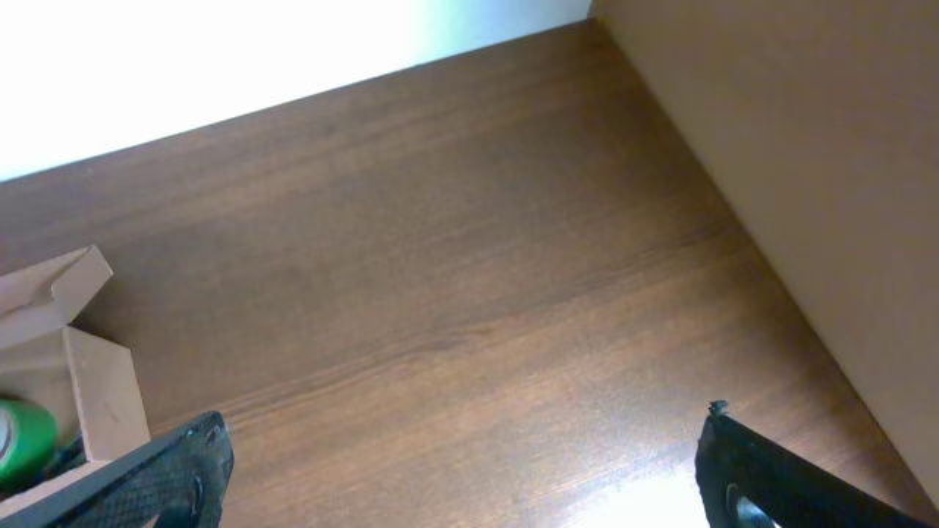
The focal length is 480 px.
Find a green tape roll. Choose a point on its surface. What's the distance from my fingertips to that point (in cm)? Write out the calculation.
Where the fingertips would meet: pixel (464, 437), depth: about 9.5 cm
Green tape roll: pixel (27, 423), depth: about 46.7 cm
Ahead = object depth - fingertip depth = 46.7 - 9.5 = 37.2 cm
Right of the fingertips: about -43.2 cm
Down from the fingertips: about 12.4 cm
Straight-line distance = sqrt(ahead^2 + right^2 + down^2) = sqrt(37.2^2 + (-43.2)^2 + 12.4^2) = 58.3 cm
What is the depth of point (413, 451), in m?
0.513
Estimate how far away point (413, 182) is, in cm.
64.5
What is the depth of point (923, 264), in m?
0.453
